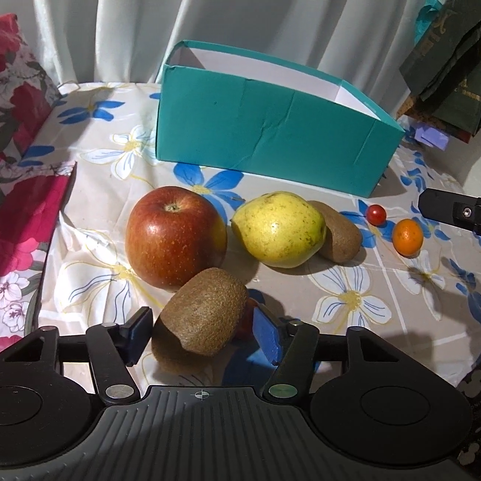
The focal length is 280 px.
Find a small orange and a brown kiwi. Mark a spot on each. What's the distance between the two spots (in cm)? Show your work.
Small orange: at (407, 237), depth ~ 24.5 cm
Brown kiwi: at (204, 311), depth ~ 12.9 cm
Gap in the image plane ~ 23.2 cm
Depth gap = 24.5 - 12.9 = 11.6 cm
Total distance = sqrt(gap in the image plane**2 + depth gap**2) = sqrt(23.2**2 + 11.6**2) = 25.9 cm
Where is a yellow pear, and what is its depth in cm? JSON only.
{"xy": [278, 229], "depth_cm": 18.5}
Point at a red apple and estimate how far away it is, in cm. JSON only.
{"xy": [174, 241], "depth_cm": 15.9}
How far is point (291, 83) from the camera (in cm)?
39.2
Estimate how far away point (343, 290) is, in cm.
21.9
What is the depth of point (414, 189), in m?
0.383
